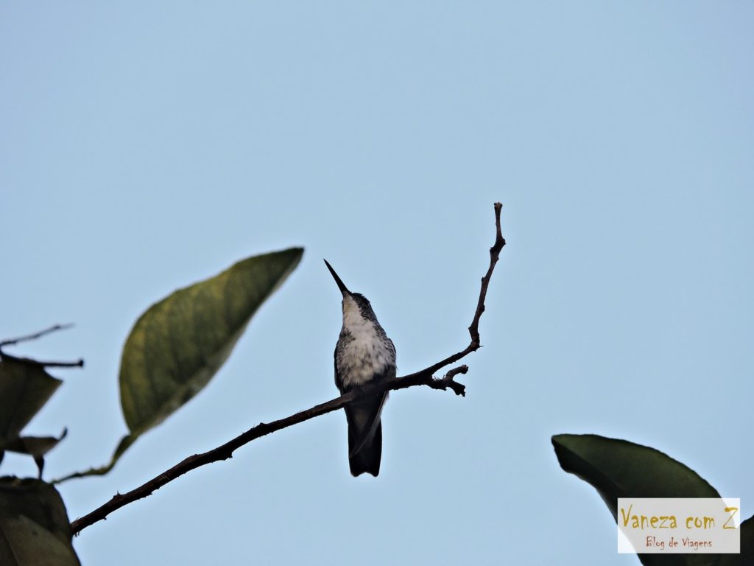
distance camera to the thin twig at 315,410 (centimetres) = 54.2
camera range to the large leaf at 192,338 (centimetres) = 44.5
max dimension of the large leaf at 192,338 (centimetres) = 10.9
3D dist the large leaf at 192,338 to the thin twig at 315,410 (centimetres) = 11.4
